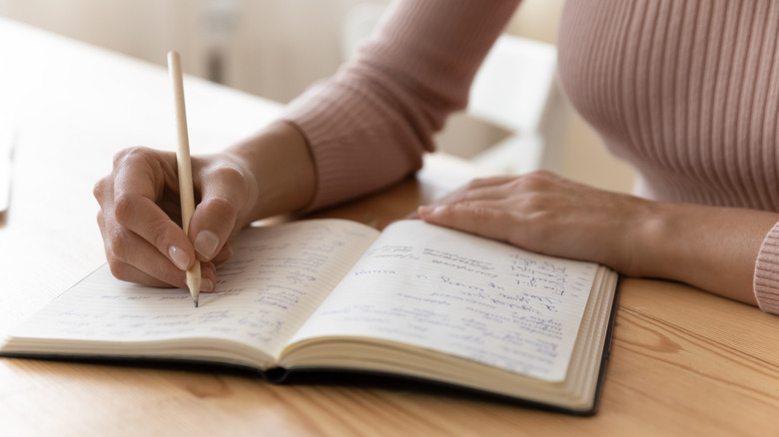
Length of the pencil at pixel (184, 167) (longest side)?
A) 8.2 centimetres
B) 16.5 centimetres
Answer:
B
will need to grip the pencil at pixel (184, 167), how wide is it
Answer:
0.8 centimetres
How far from the camera would you say the pencil at pixel (184, 167) is?
A) 42.4 centimetres
B) 70.0 centimetres
Answer:
B
